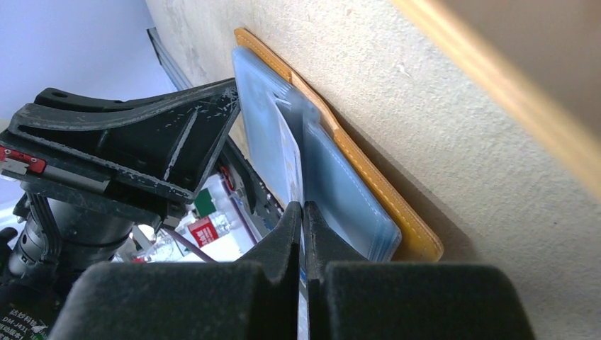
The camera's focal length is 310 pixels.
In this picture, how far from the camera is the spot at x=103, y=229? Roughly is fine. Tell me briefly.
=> 19 centimetres from the camera.
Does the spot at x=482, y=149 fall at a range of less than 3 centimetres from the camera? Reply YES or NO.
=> NO
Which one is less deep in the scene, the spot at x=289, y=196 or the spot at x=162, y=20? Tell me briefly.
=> The spot at x=289, y=196, it seems.
